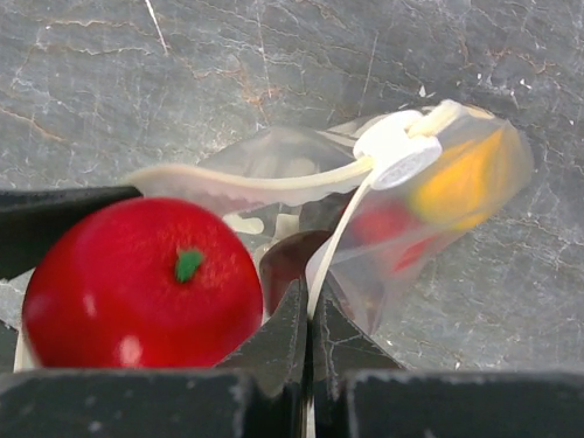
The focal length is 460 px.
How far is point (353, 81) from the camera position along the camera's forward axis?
348 mm

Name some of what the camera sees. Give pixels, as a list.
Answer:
- zipper [258, 180]
- zip-top bag [369, 268]

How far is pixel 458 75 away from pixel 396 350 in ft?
0.737

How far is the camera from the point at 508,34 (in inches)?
12.79

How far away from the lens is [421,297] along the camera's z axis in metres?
0.366

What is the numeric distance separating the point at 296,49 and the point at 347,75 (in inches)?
1.73

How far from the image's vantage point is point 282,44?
1.156 ft

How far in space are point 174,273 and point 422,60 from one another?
10.74 inches

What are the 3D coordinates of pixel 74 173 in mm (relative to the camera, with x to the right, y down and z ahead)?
(-185, -39, 397)

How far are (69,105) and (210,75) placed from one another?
0.408ft

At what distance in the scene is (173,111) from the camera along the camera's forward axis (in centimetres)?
37.4

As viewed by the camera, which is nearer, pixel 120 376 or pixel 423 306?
pixel 120 376

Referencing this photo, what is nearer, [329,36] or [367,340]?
[367,340]

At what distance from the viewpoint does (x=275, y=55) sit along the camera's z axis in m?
0.354

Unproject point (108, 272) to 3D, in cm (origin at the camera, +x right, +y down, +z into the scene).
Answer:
(-5.4, 1.6, 13.6)

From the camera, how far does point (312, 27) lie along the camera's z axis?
0.347 metres

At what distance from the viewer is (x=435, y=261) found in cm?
35.9

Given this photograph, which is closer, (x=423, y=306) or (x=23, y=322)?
(x=23, y=322)
